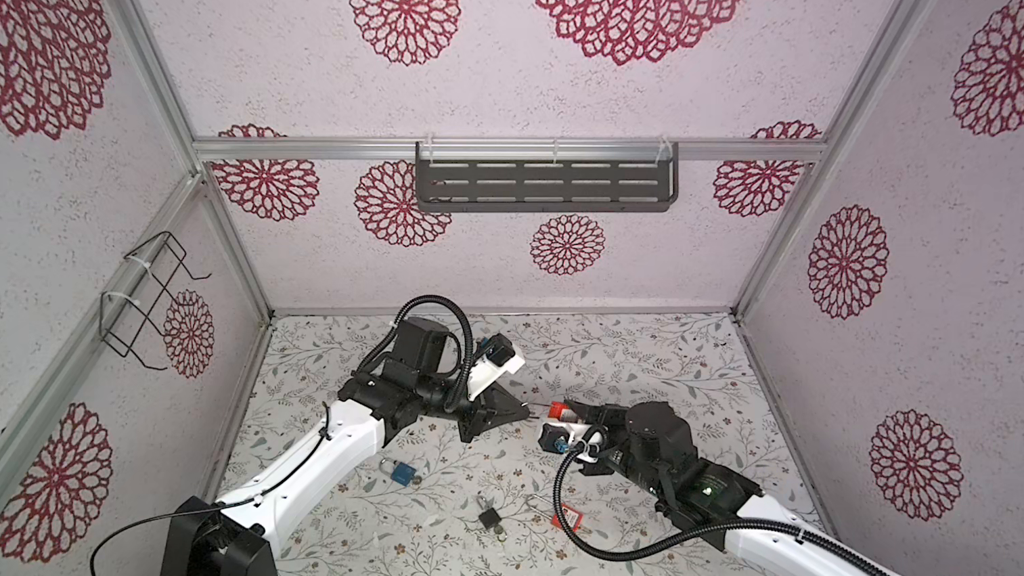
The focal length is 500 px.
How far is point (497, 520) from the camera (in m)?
0.902
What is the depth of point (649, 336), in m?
1.197
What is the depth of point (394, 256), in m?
1.153
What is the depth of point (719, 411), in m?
1.061
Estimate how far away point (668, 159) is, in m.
0.940
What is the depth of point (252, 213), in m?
1.057
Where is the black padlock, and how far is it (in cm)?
(490, 516), 90.7 cm
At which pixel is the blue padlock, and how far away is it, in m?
(403, 474), 0.957 m
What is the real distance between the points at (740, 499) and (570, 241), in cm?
73.0
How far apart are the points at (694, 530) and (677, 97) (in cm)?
74.5
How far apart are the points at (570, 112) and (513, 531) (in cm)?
75.9
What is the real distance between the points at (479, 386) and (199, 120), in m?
0.734
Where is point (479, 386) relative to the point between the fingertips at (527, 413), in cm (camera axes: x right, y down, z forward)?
-7.0, -4.2, -6.7
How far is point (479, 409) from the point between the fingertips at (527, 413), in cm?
10.9
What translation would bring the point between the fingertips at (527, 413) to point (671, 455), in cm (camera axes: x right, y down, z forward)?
14.6, 2.8, -17.7
